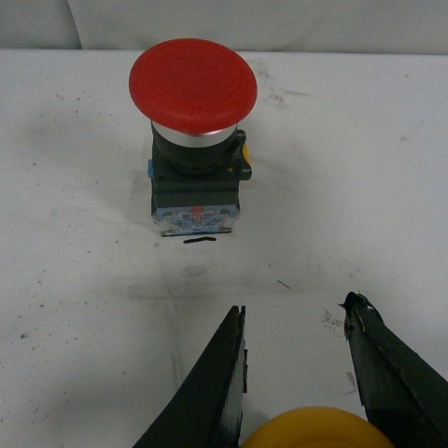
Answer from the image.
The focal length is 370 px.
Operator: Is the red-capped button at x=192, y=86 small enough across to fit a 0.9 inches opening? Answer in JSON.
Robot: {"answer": false}
